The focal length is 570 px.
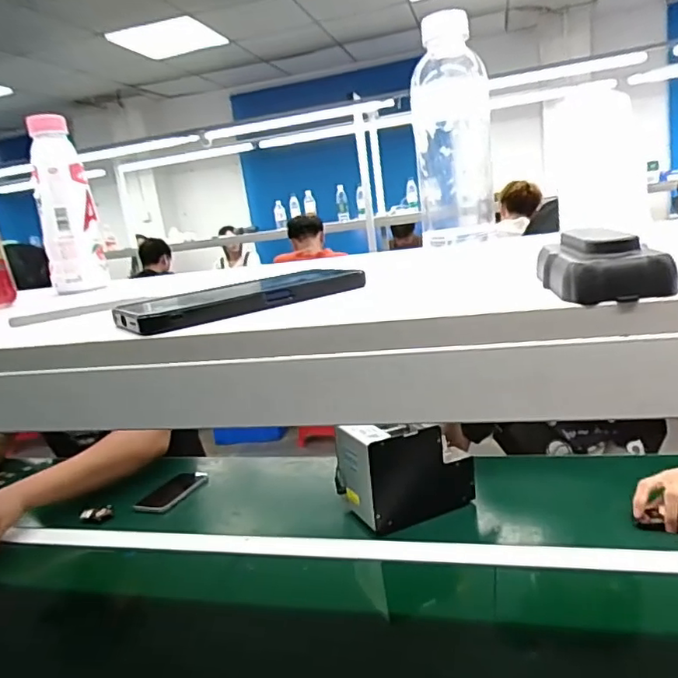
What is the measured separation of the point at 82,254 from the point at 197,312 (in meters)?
0.40

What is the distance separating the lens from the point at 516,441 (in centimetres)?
119.2

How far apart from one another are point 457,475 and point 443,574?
0.494ft

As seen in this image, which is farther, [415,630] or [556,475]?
[556,475]

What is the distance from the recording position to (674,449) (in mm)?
1086

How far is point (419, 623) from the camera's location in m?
0.89

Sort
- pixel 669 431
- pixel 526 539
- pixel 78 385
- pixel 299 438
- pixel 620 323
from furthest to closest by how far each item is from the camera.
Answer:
pixel 299 438 → pixel 669 431 → pixel 526 539 → pixel 78 385 → pixel 620 323

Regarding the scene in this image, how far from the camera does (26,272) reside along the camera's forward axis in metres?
1.08

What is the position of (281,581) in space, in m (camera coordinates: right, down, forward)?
(-0.081, 0.344, 0.812)

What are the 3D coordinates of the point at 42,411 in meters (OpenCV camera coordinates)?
(-0.196, 0.048, 0.378)

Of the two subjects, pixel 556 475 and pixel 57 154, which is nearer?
pixel 57 154

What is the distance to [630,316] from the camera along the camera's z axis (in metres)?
0.26

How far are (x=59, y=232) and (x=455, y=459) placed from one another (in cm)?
61.1

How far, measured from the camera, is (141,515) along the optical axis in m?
0.94

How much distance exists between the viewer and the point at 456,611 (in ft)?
2.82

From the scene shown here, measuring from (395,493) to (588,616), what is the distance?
0.44 metres

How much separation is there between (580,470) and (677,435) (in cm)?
22.6

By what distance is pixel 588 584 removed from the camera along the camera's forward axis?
96.5 centimetres

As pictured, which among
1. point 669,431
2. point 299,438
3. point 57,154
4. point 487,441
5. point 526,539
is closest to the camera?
point 57,154

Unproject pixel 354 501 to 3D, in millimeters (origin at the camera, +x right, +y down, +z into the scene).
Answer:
(23, 247, 870)

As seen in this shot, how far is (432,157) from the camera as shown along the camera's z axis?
2.74 meters

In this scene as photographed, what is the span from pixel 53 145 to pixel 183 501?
601 mm

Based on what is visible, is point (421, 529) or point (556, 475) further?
point (556, 475)
